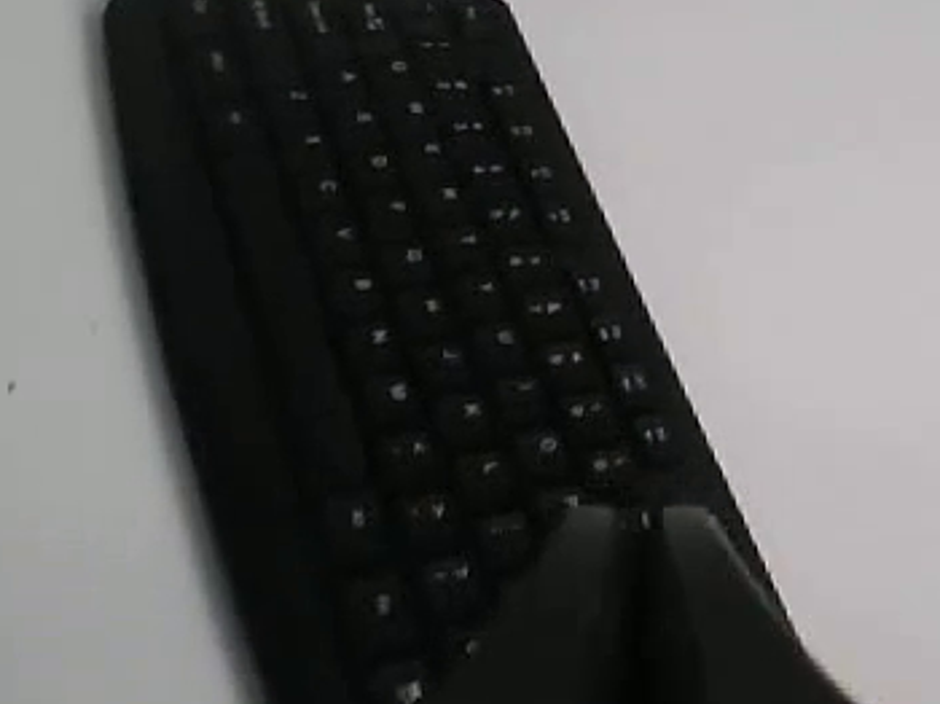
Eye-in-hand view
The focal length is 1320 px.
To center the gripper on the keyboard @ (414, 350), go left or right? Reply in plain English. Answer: That's left.
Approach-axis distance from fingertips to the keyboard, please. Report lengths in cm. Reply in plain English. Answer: The keyboard is 25.0 centimetres ahead.
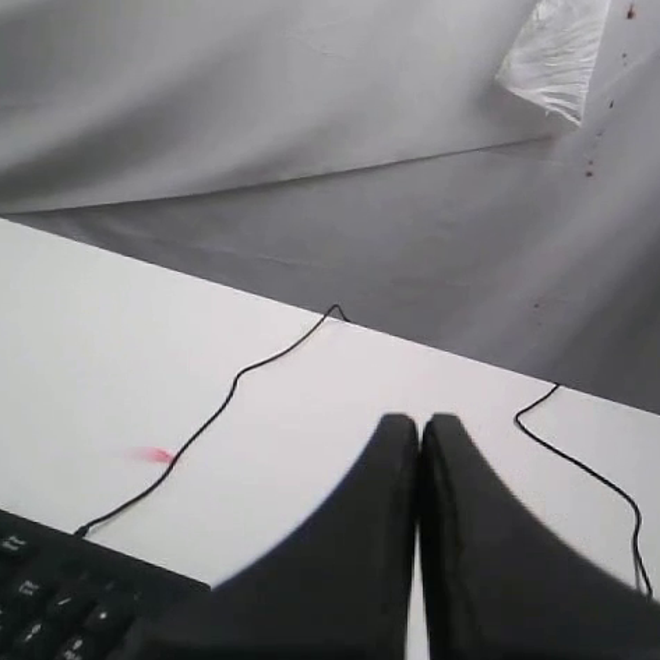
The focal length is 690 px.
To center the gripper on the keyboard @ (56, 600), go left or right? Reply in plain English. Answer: That's left.
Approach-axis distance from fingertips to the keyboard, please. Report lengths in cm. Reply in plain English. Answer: The keyboard is 14.7 centimetres ahead.
